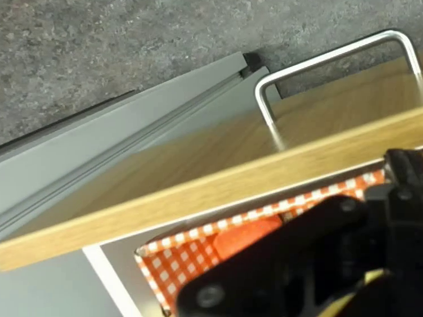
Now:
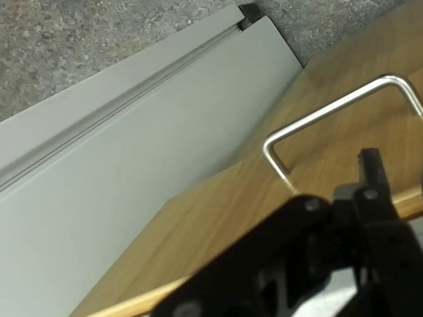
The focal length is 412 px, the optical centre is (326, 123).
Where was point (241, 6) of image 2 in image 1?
[245, 54]
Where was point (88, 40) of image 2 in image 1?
[76, 55]
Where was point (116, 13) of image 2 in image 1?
[113, 34]
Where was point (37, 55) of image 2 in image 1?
[16, 59]
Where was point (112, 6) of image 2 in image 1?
[110, 27]
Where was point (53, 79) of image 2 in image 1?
[27, 86]
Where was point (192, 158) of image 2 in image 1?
hidden
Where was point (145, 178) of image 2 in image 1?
hidden
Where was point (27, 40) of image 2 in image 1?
[9, 43]
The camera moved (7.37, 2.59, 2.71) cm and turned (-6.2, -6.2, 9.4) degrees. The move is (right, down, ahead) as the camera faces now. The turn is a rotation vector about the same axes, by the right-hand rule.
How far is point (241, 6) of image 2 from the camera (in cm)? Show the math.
Match in image 1: (245, 54)
Lens distortion: small
Without the rotation = (245, 54) rotated by (6.2, 6.2, -9.4) degrees = (275, 20)
Disparity in x = 275 − 241 = 34 px
Pixels from centre = 275 − 326 = -51 px
Depth = (focal length × move right − pixels from centre × move ahead) ÷ disparity = (412 × 7.37 − (-51) × 2.71) ÷ 34 = (3036.44 − (-138.21)) ÷ 34 = 3174.65 ÷ 34 = 93.4 cm
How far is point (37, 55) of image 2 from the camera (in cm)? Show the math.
Match in image 1: (16, 59)
Lens distortion: small
Without the rotation = (16, 59) rotated by (6.2, 6.2, -9.4) degrees = (67, 65)
Disparity in x = 67 − 37 = 30 px
Pixels from centre = 67 − 326 = -259 px
Depth = (focal length × move right − pixels from centre × move ahead) ÷ disparity = (412 × 7.37 − (-259) × 2.71) ÷ 30 = (3036.44 − (-701.89)) ÷ 30 = 3738.33 ÷ 30 = 124.6 cm
